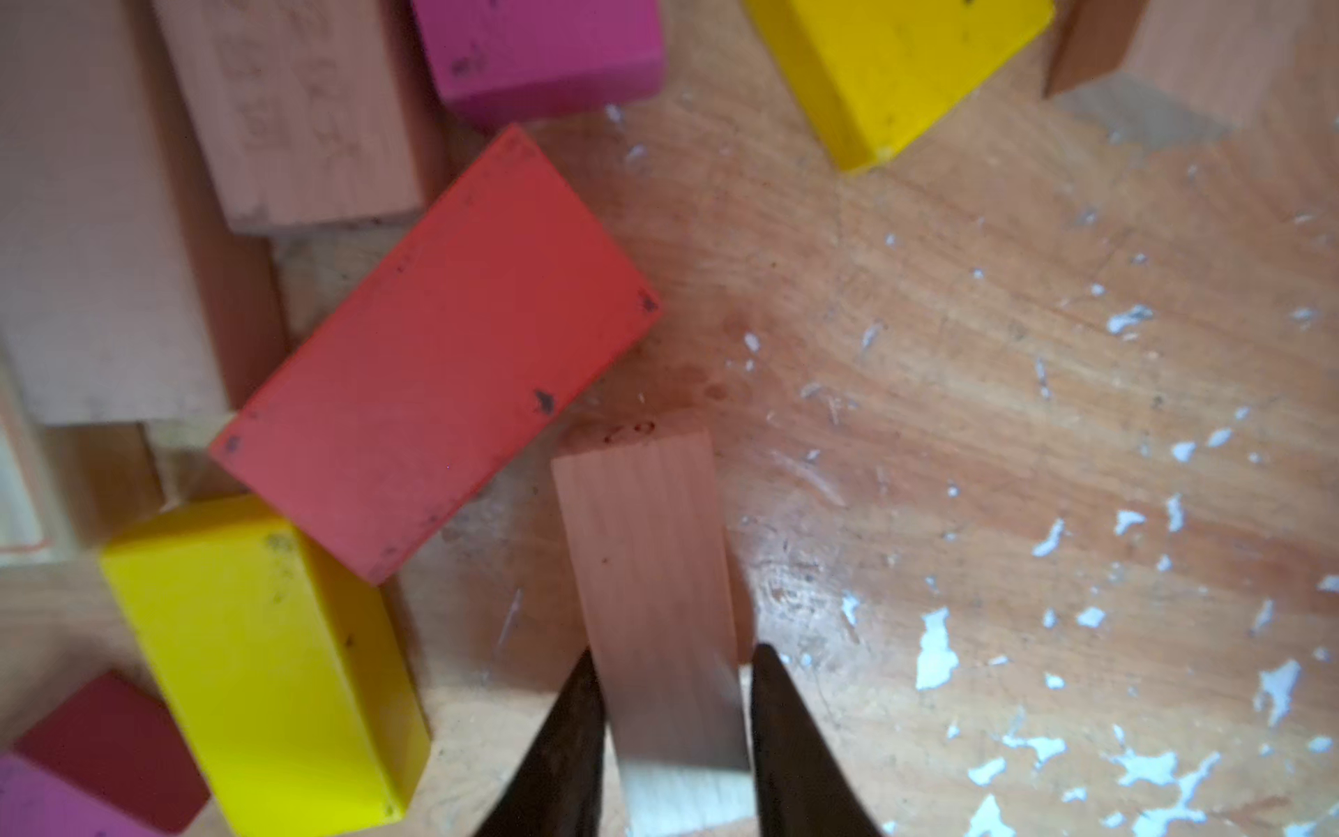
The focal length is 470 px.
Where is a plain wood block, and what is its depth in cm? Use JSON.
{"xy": [634, 475], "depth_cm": 7.3}
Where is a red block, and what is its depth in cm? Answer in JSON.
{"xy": [509, 300], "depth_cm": 6.4}
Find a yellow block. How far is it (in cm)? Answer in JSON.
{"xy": [262, 629], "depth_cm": 7.4}
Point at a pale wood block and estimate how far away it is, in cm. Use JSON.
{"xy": [304, 77], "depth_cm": 5.6}
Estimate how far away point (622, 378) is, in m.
0.083
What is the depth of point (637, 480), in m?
0.073
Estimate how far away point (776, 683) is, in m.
0.081
